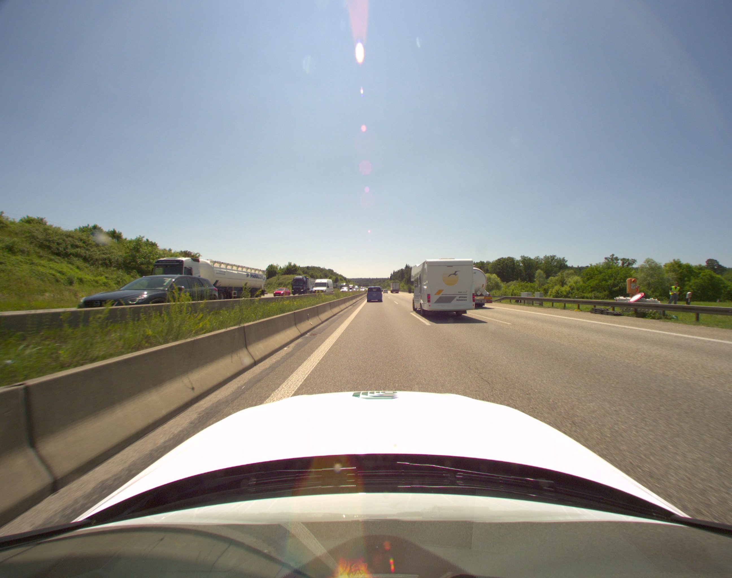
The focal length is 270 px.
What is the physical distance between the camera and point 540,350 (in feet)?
21.1

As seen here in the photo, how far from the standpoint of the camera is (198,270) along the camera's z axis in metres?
22.1

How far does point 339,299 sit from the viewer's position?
20.3 m

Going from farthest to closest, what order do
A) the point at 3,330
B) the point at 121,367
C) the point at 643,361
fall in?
the point at 643,361 → the point at 3,330 → the point at 121,367

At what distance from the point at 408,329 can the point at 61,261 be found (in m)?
35.0

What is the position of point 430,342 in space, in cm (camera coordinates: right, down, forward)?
(167, 151, 764)

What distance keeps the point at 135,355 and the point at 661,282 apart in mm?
76335

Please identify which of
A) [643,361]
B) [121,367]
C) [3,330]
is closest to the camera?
[121,367]

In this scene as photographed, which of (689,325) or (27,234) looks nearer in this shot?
(689,325)

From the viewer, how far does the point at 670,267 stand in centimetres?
5449

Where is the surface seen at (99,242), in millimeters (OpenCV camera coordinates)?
(-31812, -5186, 32113)

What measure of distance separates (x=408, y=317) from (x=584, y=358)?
871cm

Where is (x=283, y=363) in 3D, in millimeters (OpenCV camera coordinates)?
(-1780, 1540, 5574)

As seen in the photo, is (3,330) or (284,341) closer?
(3,330)

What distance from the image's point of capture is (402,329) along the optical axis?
10.1 m

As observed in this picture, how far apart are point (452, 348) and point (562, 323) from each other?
7.27 meters

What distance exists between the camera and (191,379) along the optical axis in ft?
12.7

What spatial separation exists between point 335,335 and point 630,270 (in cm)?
7058

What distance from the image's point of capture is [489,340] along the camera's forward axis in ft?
25.3

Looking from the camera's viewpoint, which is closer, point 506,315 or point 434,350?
point 434,350

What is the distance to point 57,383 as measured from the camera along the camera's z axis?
2345mm

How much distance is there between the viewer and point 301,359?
5959mm

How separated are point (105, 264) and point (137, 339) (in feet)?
123
